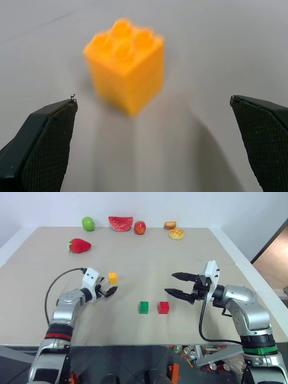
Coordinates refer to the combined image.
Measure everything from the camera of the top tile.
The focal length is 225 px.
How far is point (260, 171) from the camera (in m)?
0.08
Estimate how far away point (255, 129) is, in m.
0.08
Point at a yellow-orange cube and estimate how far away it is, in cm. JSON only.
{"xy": [125, 65], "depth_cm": 10.9}
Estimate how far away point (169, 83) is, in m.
0.14
